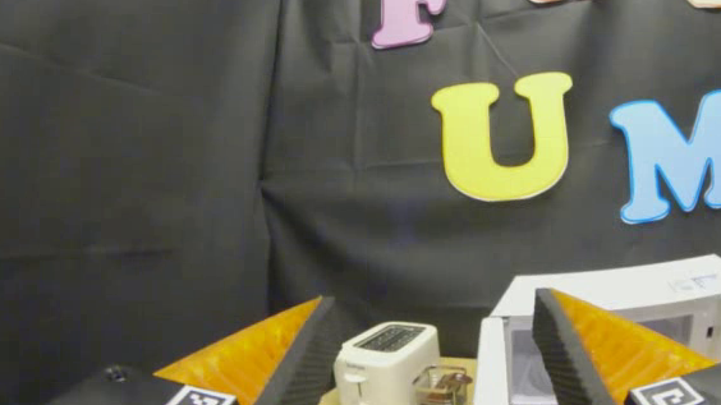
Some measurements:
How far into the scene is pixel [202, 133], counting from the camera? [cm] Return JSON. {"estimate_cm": 98.0}
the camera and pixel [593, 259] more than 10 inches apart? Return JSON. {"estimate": true}
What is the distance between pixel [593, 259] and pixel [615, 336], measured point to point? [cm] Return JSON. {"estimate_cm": 84.7}
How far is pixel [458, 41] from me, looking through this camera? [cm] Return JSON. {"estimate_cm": 99.3}
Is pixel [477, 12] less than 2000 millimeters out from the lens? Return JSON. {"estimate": true}
